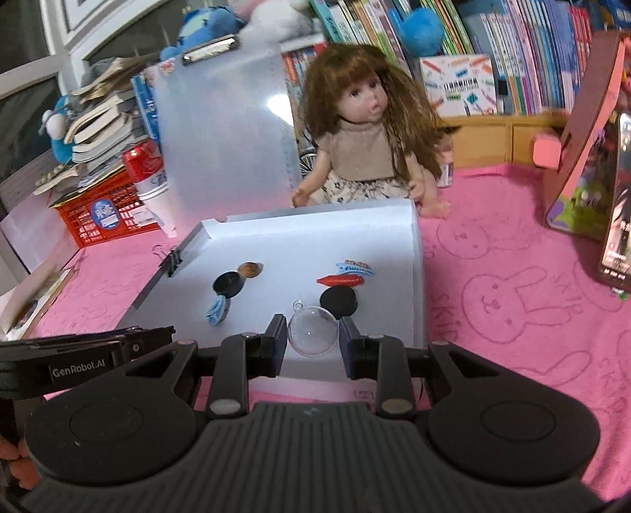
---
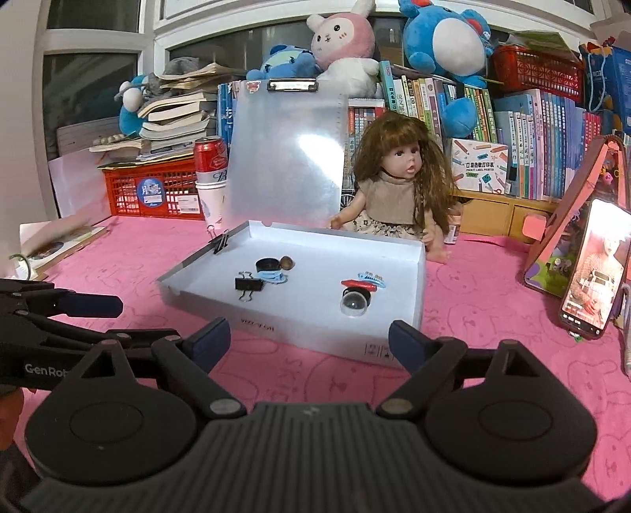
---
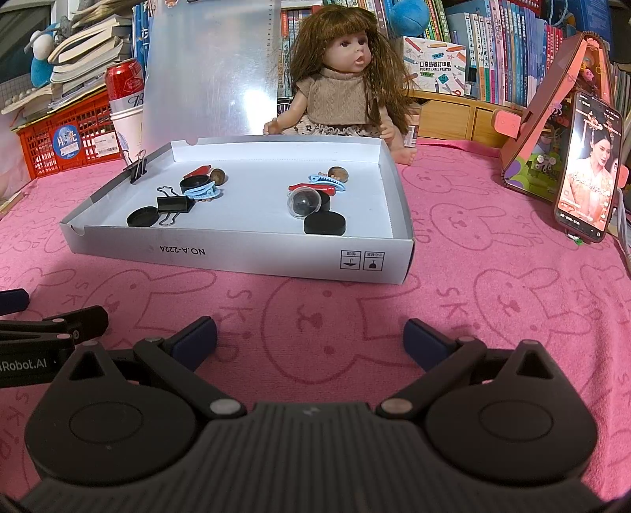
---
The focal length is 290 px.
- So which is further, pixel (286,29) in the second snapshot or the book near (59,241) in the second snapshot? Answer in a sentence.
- Pixel (286,29) in the second snapshot is the more distant one.
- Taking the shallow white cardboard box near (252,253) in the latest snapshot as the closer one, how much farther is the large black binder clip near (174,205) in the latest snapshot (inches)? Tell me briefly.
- Estimated 2.9 inches.
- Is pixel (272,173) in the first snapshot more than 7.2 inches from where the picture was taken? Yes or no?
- yes
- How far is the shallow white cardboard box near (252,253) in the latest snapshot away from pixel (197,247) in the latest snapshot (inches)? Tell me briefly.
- Estimated: 1.6 inches.
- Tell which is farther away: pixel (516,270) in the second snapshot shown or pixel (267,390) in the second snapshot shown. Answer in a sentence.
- Pixel (516,270) in the second snapshot shown is the farther one.
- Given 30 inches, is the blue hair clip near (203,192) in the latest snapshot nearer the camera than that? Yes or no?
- yes
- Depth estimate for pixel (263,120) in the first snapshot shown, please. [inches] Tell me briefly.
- Around 15.8 inches.
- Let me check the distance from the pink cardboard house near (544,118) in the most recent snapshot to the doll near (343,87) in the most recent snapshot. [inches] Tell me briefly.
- ~10.8 inches
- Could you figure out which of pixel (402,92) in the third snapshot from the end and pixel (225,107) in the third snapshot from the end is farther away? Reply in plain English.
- Pixel (225,107) in the third snapshot from the end, I'd say.
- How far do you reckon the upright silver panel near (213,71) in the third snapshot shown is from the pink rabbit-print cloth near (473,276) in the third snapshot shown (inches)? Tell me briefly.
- Close to 17.7 inches.
